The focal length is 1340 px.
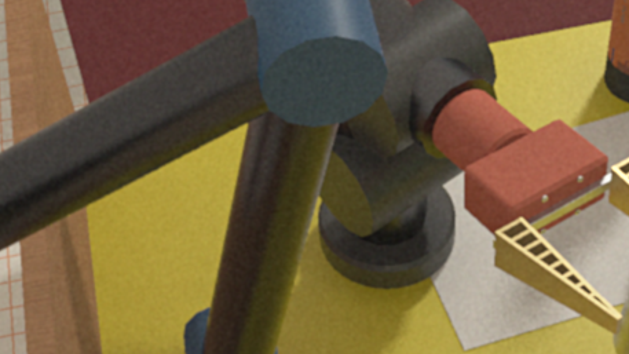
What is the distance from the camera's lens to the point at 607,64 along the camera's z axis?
1.385 m

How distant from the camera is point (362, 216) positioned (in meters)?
1.177

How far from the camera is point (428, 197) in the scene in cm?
128.0

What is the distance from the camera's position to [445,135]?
3.494ft

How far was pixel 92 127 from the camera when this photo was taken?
2.517 feet

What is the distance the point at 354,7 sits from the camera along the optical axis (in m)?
0.728

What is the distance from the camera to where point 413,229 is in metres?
1.242

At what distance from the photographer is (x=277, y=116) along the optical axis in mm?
772

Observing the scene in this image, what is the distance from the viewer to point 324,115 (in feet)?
2.463
